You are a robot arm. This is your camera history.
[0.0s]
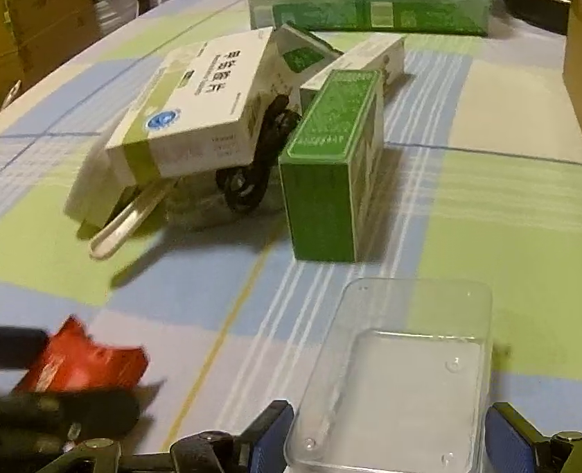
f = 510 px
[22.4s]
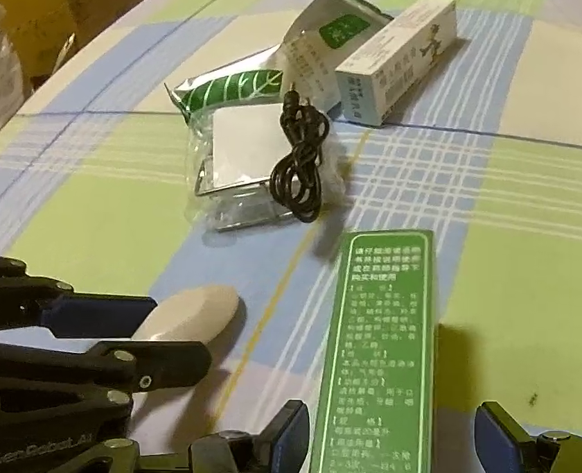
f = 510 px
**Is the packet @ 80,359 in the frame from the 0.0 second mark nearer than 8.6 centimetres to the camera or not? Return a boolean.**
False

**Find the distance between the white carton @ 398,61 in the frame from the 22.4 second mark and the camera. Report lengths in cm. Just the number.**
30.9

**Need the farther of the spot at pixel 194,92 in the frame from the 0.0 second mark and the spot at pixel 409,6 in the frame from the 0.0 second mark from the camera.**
spot at pixel 409,6 in the frame from the 0.0 second mark

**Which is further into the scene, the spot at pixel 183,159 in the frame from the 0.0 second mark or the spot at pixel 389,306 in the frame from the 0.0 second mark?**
spot at pixel 183,159 in the frame from the 0.0 second mark

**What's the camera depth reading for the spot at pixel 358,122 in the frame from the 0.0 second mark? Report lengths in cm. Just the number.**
24.5

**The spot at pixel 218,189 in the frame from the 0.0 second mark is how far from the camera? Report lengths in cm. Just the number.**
27.1

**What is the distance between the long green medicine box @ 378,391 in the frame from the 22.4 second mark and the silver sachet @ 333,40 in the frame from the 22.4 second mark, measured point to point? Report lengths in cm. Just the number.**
26.9

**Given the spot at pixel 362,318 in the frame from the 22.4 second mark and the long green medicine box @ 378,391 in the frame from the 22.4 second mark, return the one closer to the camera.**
long green medicine box @ 378,391 in the frame from the 22.4 second mark

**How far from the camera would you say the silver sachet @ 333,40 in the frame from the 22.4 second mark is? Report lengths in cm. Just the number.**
33.0

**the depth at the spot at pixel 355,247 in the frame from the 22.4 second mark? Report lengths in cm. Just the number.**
17.0

